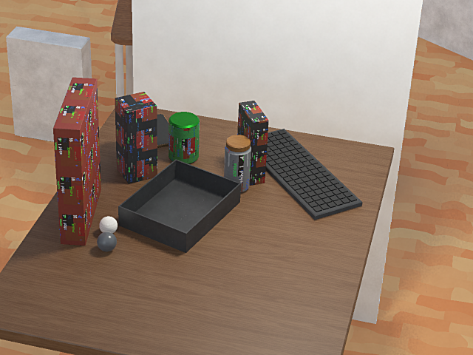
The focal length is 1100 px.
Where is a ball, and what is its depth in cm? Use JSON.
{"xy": [106, 241], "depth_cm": 234.3}
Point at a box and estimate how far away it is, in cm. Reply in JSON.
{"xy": [77, 160], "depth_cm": 226.1}
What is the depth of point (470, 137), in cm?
419.3
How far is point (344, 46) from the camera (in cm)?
281.6
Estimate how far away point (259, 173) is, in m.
2.59
